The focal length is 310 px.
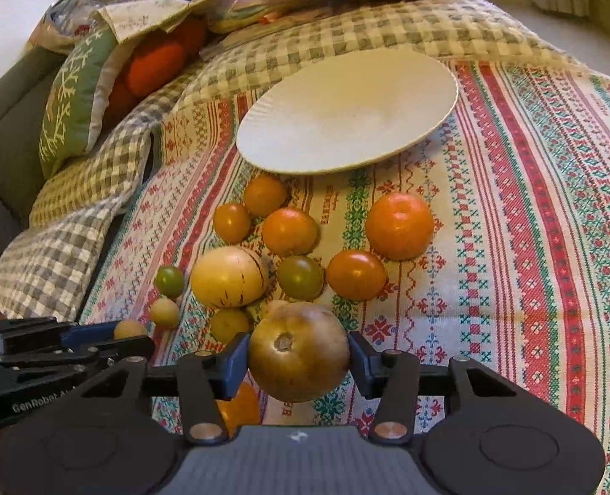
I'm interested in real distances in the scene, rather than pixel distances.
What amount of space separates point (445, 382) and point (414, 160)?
0.20 m

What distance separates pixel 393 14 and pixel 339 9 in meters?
0.12

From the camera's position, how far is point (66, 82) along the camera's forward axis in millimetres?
395

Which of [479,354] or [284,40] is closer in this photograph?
[479,354]

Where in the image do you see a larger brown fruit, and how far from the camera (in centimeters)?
(298,351), 11.4 centimeters

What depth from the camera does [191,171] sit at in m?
0.39

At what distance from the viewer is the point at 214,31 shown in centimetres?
54.5

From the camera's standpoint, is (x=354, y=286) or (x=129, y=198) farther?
(x=129, y=198)

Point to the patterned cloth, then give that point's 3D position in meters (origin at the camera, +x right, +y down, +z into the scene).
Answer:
[531, 275], at (0.147, 0.016, 0.164)

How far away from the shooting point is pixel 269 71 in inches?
14.41

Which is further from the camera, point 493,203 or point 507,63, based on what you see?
point 507,63

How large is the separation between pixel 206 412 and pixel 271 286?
17.2 centimetres

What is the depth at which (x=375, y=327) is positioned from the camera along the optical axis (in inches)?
7.25

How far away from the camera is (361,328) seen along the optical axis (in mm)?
187

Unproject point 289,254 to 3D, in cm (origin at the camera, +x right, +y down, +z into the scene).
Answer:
(-1.1, 0.5, 22.5)

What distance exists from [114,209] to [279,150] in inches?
9.68

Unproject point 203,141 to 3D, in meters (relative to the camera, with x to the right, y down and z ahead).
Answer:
(-0.144, -0.154, 0.416)

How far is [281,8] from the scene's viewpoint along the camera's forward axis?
1.548ft

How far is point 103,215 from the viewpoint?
1.167 feet
